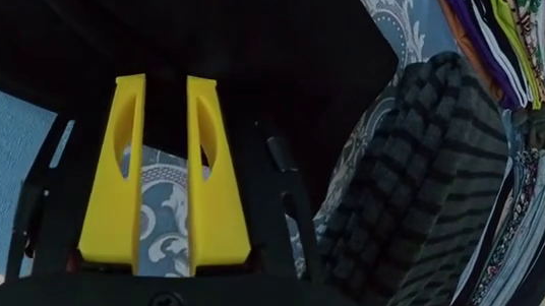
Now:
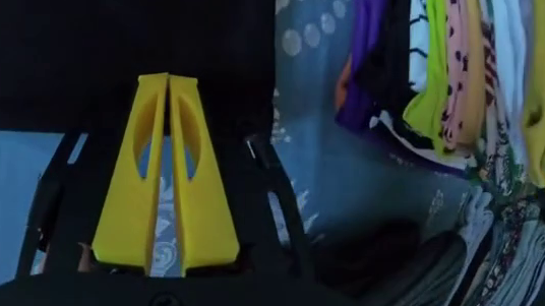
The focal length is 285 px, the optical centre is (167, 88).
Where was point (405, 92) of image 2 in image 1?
out of view
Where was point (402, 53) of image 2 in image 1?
out of view
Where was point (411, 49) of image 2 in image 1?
out of view
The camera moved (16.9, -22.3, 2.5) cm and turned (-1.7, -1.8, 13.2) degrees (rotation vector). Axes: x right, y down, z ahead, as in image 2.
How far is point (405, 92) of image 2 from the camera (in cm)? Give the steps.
Match in image 1: out of view, so can't triangulate
Depth by eye ≈ 14.1 cm
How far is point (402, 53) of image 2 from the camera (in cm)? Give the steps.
Match in image 1: out of view, so can't triangulate
Depth by eye ≈ 14.9 cm
